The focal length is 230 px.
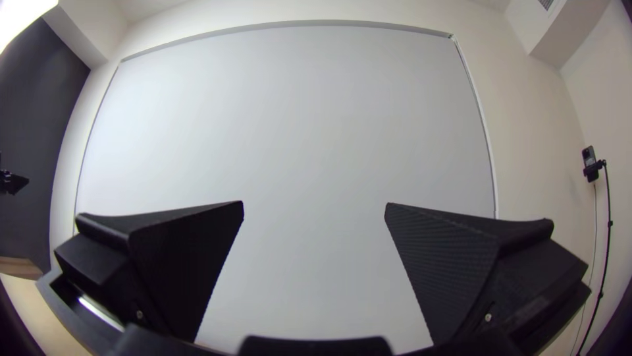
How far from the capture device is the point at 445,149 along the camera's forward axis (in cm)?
63.0

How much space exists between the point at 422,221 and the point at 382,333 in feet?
2.087

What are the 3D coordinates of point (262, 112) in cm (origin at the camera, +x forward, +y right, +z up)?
(71.6, -17.1, 12.4)

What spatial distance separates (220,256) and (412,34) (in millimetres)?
1009

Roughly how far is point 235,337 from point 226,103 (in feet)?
2.536

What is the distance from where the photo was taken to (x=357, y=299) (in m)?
0.503

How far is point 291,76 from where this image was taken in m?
0.760

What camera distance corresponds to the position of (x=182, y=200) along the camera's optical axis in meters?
0.632

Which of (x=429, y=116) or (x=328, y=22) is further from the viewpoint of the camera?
(x=328, y=22)

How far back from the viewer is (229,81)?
77.6cm

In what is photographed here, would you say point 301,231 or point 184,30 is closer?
point 301,231

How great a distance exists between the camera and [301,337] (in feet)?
1.543

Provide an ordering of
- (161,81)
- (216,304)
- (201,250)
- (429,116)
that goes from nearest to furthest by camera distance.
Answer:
(201,250) → (216,304) → (429,116) → (161,81)

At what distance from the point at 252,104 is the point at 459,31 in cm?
98.0

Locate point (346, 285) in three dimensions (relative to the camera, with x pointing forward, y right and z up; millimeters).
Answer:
(520, 84, -359)

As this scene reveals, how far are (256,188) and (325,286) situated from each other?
335 mm

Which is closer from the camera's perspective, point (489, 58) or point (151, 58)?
point (489, 58)

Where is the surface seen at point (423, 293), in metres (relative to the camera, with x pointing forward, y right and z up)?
(0.067, 0.042, -0.055)

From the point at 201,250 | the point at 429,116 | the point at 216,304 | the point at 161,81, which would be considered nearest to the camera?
the point at 201,250

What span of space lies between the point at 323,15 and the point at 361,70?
1.109 feet

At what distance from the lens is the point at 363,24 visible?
826 millimetres

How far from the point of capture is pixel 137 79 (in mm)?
861

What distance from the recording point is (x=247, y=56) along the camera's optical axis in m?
0.815
